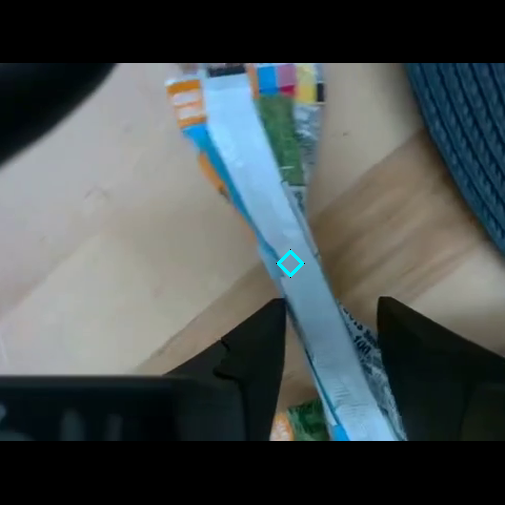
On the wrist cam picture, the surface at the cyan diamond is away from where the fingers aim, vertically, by 2 cm up.
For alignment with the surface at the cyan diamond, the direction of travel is left.
